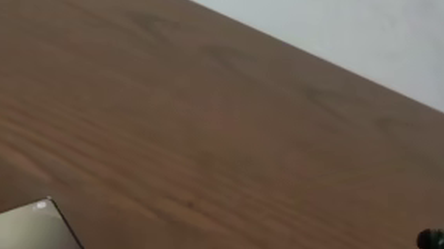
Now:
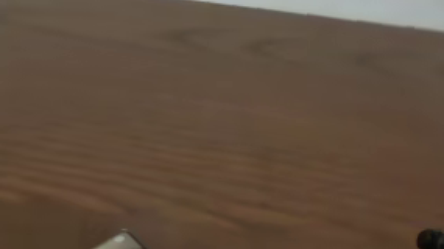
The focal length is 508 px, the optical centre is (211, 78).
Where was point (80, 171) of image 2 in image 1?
[14, 127]
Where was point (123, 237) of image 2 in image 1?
[46, 204]
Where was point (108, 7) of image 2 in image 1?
out of view
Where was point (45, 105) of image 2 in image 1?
out of view
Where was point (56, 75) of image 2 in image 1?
[11, 23]
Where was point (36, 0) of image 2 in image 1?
out of view
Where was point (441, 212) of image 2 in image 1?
out of view
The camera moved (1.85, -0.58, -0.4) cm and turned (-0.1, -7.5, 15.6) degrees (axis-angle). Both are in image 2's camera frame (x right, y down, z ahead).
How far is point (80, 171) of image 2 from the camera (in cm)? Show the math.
Match in image 1: (14, 127)
Lens distortion: small
With the camera's turn undone = (14, 127) rotated by (0.1, 7.5, -15.6) degrees = (106, 165)
Disparity in x = 106 - 80 = 26 px
Pixels from centre = 106 - 211 = -105 px
Depth = (focal length * move right - pixels from centre * move ahead) / disparity = (508 * 1.85 - (-105) * (-0.4)) / 26 = (939.8 - 42) / 26 = 897.8 / 26 = 34.5 cm
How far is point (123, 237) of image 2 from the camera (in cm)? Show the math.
Match in image 1: (46, 204)
Lens distortion: small
With the camera's turn undone = (46, 204) rotated by (0.1, 7.5, -15.6) degrees = (154, 229)
Disparity in x = 154 - 123 = 31 px
Pixels from centre = 154 - 211 = -57 px
Depth = (focal length * move right - pixels from centre * move ahead) / disparity = (508 * 1.85 - (-57) * (-0.4)) / 31 = (939.8 - 22.8) / 31 = 917 / 31 = 29.6 cm
